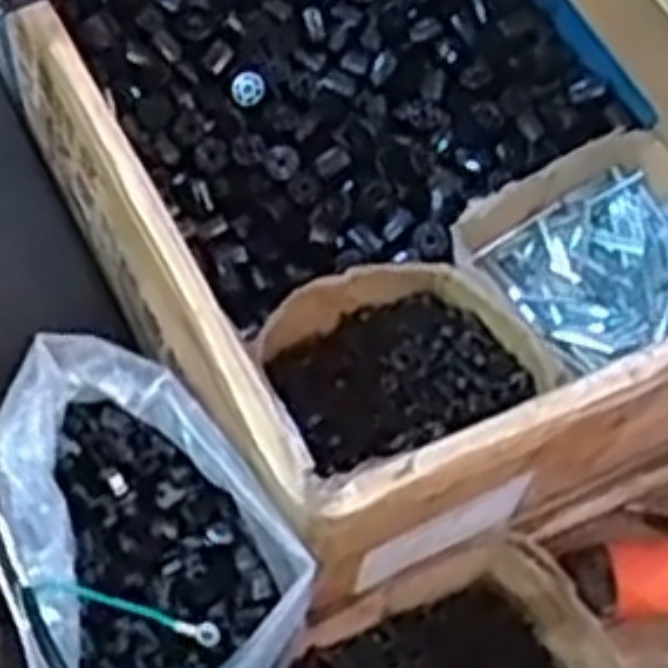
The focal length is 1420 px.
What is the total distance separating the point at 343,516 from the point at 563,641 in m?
0.205

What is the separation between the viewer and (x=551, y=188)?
0.862 m

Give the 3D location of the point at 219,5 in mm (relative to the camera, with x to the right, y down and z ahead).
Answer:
(-76, -217, 921)

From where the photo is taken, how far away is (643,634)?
88.2cm

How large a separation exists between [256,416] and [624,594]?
29.4cm

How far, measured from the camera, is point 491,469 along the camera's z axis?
27.39 inches

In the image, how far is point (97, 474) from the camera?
69.5 centimetres

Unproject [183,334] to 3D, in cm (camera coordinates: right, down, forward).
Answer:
(-7.5, 0.0, 70.7)

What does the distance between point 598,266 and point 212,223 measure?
24.1 cm

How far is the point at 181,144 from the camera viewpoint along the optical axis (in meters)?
0.870

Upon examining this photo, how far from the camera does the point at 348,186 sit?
2.849 feet

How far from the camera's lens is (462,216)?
84.6 centimetres

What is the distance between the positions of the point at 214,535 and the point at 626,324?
30.6cm

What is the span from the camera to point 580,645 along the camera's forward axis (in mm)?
787

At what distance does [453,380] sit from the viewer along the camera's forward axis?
0.821m

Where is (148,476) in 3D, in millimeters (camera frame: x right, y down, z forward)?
(-89, 68, 690)

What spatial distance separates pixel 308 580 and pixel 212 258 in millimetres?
262

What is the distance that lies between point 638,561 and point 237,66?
391mm
